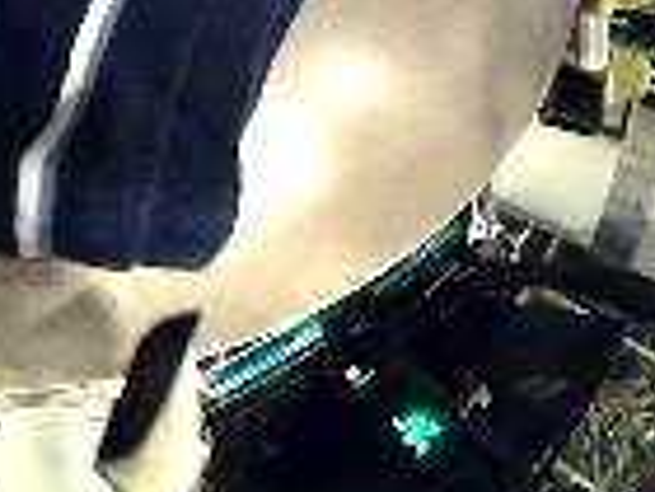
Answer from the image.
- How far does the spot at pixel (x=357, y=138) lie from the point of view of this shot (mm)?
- 117mm
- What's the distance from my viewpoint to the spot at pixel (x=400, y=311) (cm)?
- 34.5cm
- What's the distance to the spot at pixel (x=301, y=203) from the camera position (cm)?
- 11.3cm
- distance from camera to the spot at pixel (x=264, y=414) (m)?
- 0.291m
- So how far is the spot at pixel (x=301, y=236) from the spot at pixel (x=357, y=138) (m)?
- 0.037m
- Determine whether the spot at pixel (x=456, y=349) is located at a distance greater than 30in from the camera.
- No
